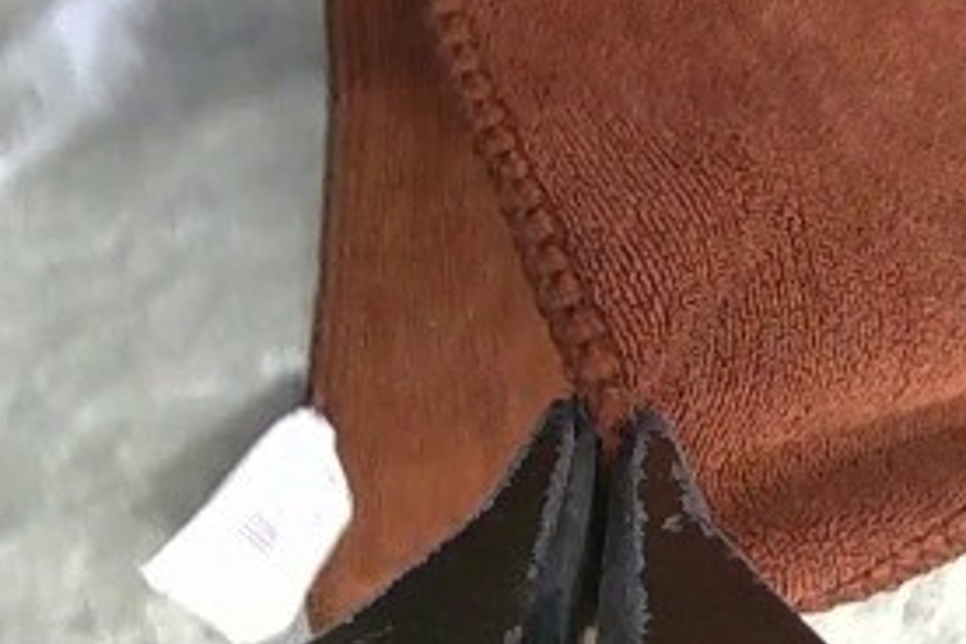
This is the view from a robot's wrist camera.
- the white label at column 250, row 530 length estimate: 4 cm
